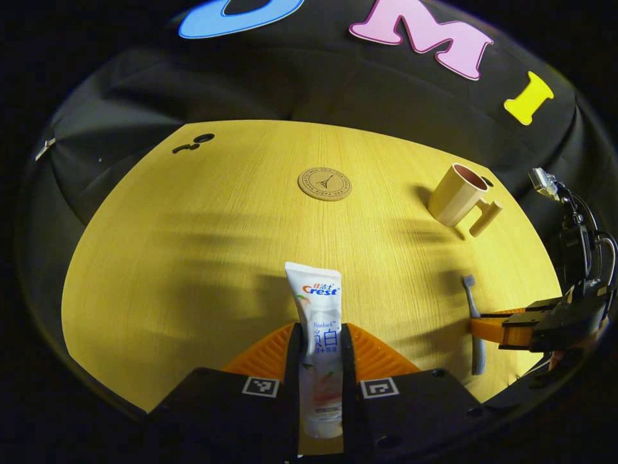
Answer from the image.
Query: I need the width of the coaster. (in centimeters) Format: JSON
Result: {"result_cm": 9.3}
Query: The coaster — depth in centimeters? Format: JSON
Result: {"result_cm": 33.8}
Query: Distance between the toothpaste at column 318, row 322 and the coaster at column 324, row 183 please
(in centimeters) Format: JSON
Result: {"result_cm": 27.2}
